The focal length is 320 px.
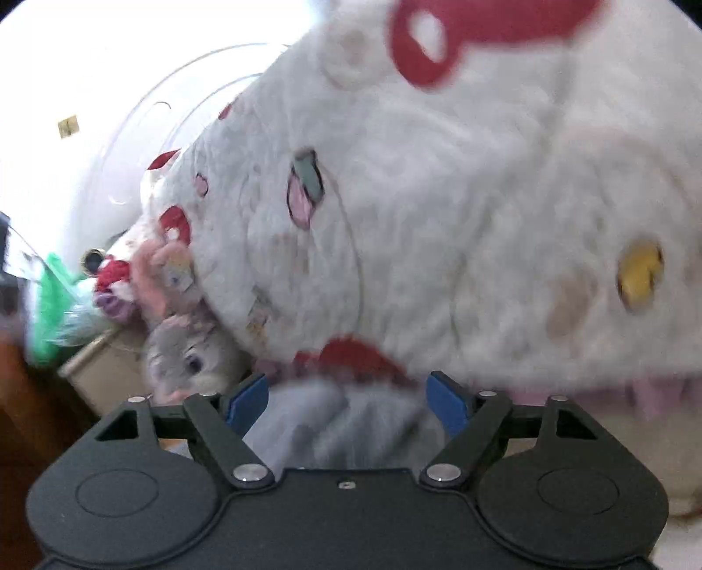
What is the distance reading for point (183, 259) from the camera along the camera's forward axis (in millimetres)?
517

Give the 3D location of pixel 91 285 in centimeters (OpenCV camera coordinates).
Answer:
(-55.6, -4.2, 54.5)

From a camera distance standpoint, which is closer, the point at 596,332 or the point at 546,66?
the point at 546,66

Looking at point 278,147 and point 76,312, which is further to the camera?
point 76,312

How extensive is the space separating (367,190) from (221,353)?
1.441ft

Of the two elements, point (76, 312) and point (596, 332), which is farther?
point (76, 312)

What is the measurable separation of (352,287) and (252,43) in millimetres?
1348

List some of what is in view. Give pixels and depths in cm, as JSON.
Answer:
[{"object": "quilt", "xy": [438, 219], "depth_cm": 22.7}]

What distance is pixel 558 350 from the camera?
0.206m

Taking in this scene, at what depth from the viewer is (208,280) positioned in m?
0.506

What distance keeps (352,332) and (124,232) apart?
794 mm

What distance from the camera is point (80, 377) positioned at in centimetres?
49.3

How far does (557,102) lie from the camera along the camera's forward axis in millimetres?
136

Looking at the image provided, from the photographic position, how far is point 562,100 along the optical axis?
133 mm

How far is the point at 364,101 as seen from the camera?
22.6cm

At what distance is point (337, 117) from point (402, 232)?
0.385ft

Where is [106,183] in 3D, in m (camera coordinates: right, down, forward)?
(-0.714, -0.360, 0.720)

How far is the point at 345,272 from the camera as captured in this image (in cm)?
31.4
